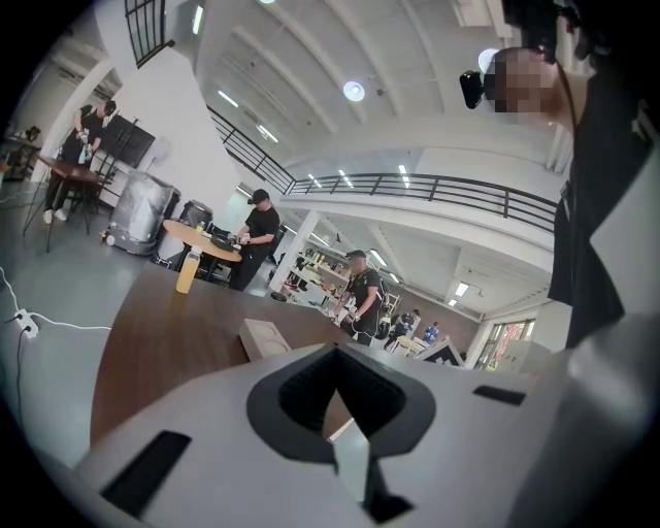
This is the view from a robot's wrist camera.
(1) Find the distance between pixel (x=438, y=234) and the camera. Report lengths in m. Roughly is fine.
Solution: 1.9
(2) Estimate the camera's range to pixel (x=199, y=206). Report lengths in m. Roughly is fine.
Solution: 2.2
(3) Compare the depth of pixel (x=377, y=129) and pixel (x=444, y=319); which is closer to the camera?
Solution: pixel (x=377, y=129)
(4) Pixel (x=420, y=334) — depth in m? Roughly is fine.
Solution: 5.4
(5) Out of pixel (x=296, y=243) and pixel (x=466, y=331), which is closer in?
Solution: pixel (x=296, y=243)
